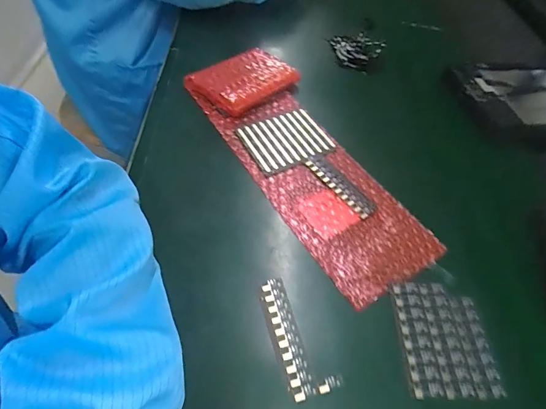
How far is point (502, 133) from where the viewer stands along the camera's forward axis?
501mm

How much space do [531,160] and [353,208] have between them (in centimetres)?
33.4

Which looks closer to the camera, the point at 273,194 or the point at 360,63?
the point at 273,194

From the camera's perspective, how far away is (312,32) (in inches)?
24.39

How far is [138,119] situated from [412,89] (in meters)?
0.516

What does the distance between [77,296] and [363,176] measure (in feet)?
0.987

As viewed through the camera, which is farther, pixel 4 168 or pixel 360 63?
pixel 360 63

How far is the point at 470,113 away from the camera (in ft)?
1.662

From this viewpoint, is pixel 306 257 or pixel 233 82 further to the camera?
pixel 233 82

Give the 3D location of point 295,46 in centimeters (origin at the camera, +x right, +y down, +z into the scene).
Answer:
(4.0, -28.7, 64.1)

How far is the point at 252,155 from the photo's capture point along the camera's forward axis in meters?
0.414

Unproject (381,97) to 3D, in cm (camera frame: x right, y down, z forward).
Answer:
(16.7, -16.5, 54.3)

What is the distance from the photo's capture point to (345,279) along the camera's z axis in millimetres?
325

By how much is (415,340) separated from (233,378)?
0.510 ft

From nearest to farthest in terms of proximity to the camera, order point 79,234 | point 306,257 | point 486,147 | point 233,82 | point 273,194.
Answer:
1. point 79,234
2. point 306,257
3. point 273,194
4. point 233,82
5. point 486,147

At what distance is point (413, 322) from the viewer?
11.97 inches

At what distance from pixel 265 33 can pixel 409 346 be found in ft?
1.961

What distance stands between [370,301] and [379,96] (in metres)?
0.351

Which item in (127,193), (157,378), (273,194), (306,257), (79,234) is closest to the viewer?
(157,378)

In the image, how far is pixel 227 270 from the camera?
329 millimetres

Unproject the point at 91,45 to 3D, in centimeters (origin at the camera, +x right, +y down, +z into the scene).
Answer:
(-33.3, -29.3, 65.0)

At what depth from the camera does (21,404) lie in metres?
0.196

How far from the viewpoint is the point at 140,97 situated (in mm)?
679
